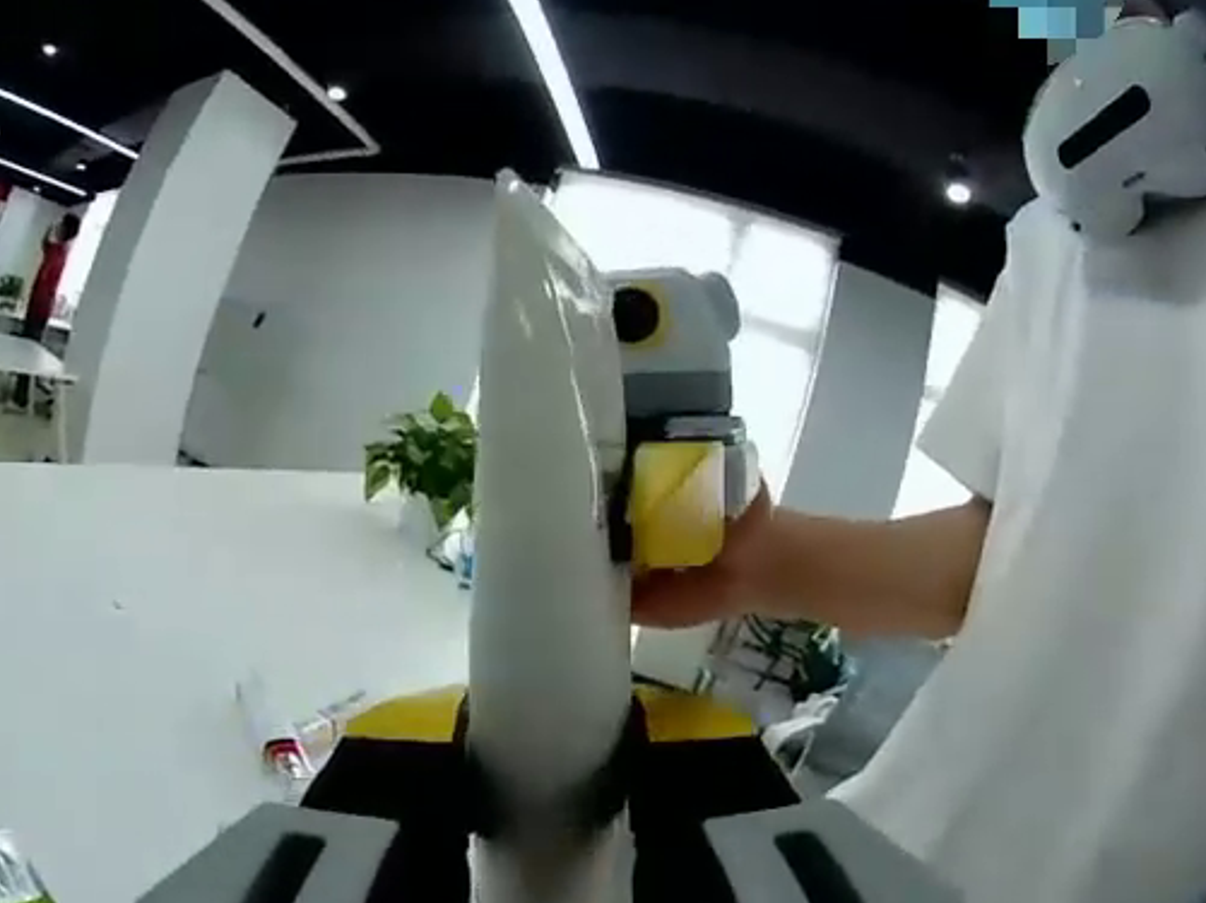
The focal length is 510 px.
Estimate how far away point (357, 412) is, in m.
2.908
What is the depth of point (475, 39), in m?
1.927
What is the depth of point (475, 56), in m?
2.063
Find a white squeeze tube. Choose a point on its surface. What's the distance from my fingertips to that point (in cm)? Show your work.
Where the fingertips would meet: at (533, 652), depth ≈ 12.4 cm
White squeeze tube: at (550, 699), depth ≈ 8.3 cm
Ahead = object depth - fingertip depth = 8.3 - 12.4 = -4.1 cm
Right of the fingertips ≈ 0.4 cm
Down from the fingertips ≈ -0.7 cm
Total distance = sqrt(ahead^2 + right^2 + down^2) = sqrt((-4.1)^2 + 0.4^2 + (-0.7)^2) = 4.2 cm
